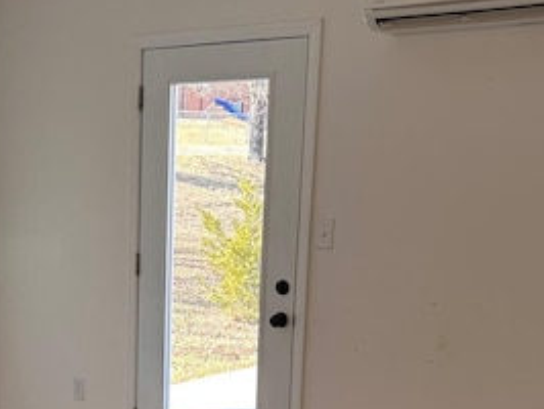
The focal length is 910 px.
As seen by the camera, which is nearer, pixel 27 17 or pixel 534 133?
pixel 534 133

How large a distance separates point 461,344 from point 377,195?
25.2 inches

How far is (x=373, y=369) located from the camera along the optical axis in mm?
3626

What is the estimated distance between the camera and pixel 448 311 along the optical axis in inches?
136

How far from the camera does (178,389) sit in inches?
166

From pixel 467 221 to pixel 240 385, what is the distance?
1248mm

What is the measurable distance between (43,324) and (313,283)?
1.68 m

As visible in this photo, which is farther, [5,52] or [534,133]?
[5,52]

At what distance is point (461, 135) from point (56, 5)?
2.17 meters

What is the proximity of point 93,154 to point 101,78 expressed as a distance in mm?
361

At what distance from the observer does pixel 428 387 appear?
3.50m

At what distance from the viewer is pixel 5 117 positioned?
4761 mm

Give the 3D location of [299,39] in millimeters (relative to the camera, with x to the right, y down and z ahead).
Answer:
(96, -642, 3763)

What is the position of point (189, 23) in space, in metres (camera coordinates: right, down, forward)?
(-0.37, -0.78, 4.06)

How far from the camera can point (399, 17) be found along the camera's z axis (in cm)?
336

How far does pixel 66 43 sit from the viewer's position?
4498 millimetres

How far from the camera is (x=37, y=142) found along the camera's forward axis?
183 inches

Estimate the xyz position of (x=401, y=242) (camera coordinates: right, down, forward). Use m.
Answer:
(0.48, 0.15, 3.55)

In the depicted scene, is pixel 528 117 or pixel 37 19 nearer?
pixel 528 117

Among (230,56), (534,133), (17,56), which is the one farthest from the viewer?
(17,56)

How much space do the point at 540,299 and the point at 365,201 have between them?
74cm

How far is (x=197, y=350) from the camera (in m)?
4.14

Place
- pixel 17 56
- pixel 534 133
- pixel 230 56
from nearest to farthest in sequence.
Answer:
pixel 534 133
pixel 230 56
pixel 17 56
